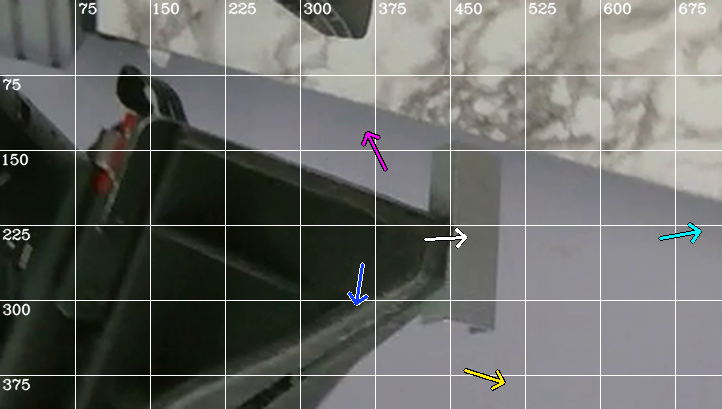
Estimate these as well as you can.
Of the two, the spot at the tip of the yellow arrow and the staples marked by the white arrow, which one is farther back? the spot at the tip of the yellow arrow
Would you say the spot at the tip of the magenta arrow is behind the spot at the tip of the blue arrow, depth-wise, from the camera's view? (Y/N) Y
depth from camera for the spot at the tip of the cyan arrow around 36.3 in
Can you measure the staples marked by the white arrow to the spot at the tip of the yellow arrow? around 25.4 in
